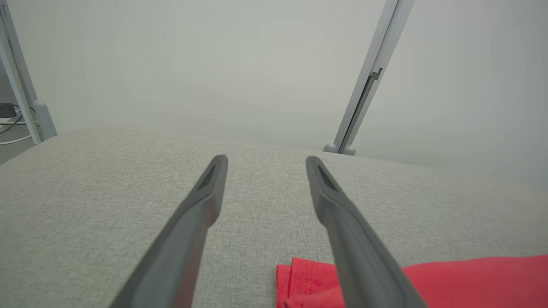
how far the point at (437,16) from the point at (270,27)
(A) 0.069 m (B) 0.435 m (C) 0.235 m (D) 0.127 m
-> (B)
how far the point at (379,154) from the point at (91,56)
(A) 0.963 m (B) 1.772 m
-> (A)
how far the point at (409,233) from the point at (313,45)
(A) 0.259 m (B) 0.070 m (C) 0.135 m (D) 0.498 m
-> (D)
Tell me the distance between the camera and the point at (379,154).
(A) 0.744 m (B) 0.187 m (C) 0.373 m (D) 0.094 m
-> (A)
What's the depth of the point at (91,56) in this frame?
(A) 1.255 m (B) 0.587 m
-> (B)
